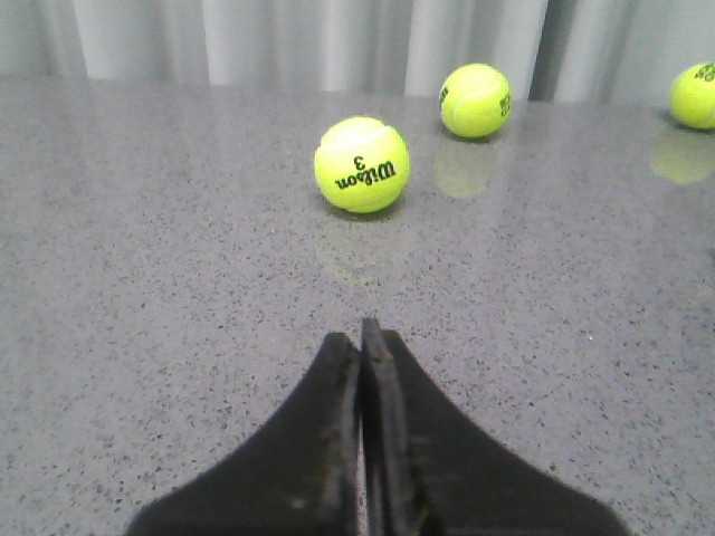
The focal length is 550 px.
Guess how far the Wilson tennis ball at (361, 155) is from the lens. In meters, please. 0.358 m
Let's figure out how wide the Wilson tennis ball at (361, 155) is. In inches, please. 2.5 in
